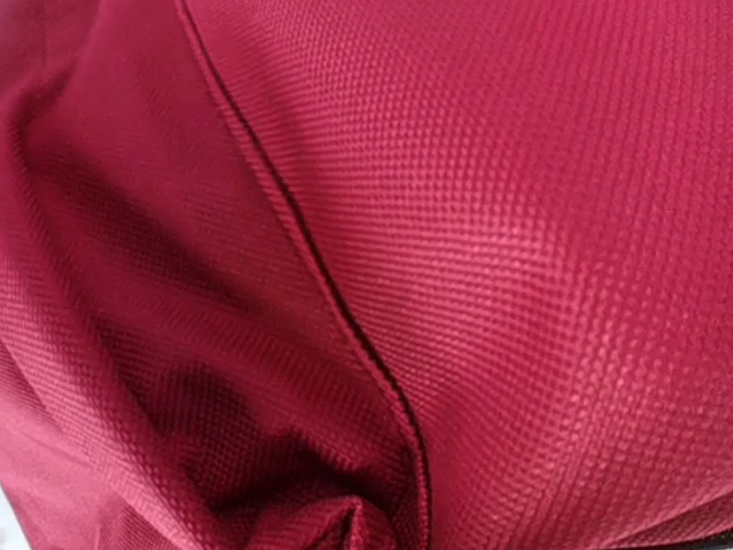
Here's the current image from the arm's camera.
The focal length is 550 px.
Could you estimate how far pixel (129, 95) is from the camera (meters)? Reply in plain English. The camera sees pixel (129, 95) at a depth of 0.101 meters.
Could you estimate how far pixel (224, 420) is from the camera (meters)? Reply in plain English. The camera sees pixel (224, 420) at a depth of 0.082 meters.
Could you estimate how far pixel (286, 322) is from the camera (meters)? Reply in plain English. The camera sees pixel (286, 322) at a depth of 0.089 meters.
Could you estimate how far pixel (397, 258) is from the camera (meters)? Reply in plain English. The camera sees pixel (397, 258) at a depth of 0.082 meters.
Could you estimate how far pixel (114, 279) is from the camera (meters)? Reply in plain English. The camera sees pixel (114, 279) at a depth of 0.088 meters.
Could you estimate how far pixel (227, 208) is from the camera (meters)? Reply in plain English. The camera sees pixel (227, 208) at a depth of 0.094 meters.
